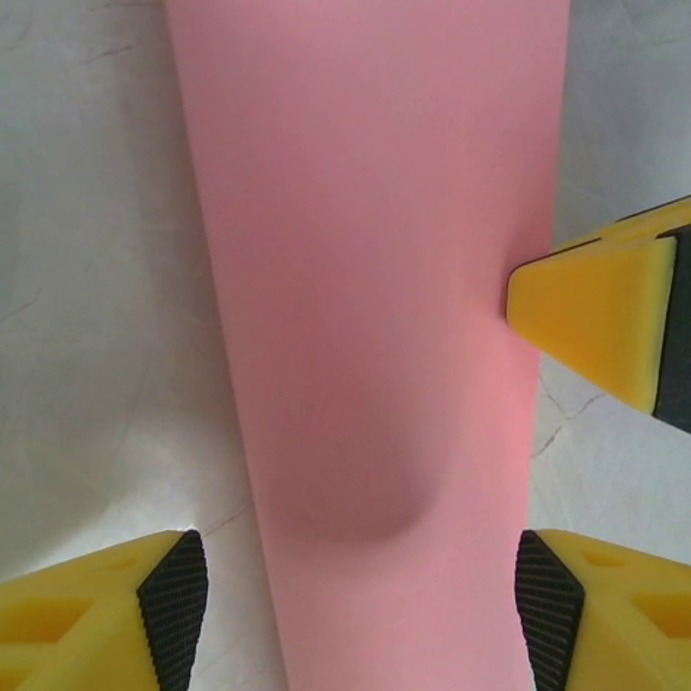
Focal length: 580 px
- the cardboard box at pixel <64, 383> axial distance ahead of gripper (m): no cardboard box in view
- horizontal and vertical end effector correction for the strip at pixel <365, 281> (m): 0.00 to the right; 0.03 up
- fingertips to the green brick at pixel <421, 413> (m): no green brick visible
